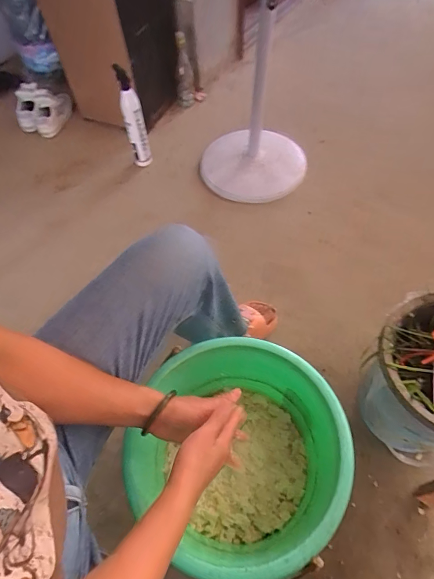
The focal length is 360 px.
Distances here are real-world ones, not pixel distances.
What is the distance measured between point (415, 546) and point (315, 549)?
1.287ft

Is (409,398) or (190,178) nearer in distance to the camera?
(409,398)

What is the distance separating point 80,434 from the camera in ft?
1.570

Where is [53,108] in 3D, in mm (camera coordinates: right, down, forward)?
(-662, -730, 1451)

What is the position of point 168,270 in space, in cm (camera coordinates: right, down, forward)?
(-6.7, -2.6, 49.8)

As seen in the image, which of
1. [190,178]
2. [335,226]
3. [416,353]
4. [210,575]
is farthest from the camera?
[190,178]

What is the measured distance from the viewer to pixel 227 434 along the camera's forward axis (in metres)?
0.479

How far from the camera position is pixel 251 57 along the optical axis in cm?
156.1

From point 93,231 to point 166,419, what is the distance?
1.221 meters

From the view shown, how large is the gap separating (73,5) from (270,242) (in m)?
0.946

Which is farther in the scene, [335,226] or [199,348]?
[335,226]

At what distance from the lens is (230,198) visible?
1.233 metres

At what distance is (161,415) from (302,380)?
24.9 cm

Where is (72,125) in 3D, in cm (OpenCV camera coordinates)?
(-65.3, -73.9, 162.2)

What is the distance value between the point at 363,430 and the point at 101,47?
129.8cm

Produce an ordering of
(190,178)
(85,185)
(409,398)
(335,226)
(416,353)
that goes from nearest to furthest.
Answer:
(409,398)
(416,353)
(335,226)
(190,178)
(85,185)

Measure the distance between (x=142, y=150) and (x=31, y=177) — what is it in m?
0.653

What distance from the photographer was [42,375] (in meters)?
0.412

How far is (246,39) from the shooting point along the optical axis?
1541mm

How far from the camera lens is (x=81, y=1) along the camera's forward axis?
1.069 metres

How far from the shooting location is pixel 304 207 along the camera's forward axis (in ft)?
3.962

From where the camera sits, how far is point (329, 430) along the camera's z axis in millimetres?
583
